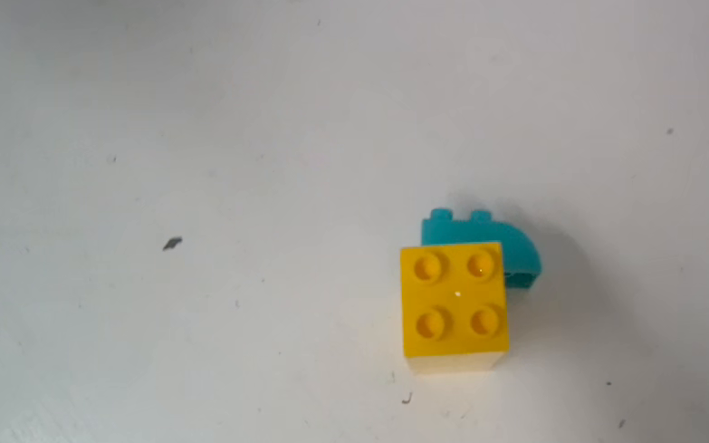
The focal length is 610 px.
- the surface at x=125, y=367 depth from viewpoint (inches): 10.4
- nearest to cam (the surface at x=201, y=97|the surface at x=350, y=370): surface at x=350, y=370
- distance the surface at x=299, y=356 to the surface at x=201, y=97 (inches): 4.8
- measured depth of the surface at x=604, y=206 (inches): 10.3
- the surface at x=502, y=441 ↔ the surface at x=678, y=255 distance (inches): 4.3
- line length the surface at x=125, y=367 to the surface at x=350, y=370 (inches): 3.6
- the surface at x=299, y=356 distance from viewpoint (inches): 10.2
- the surface at x=502, y=441 observed depth (inches): 9.4
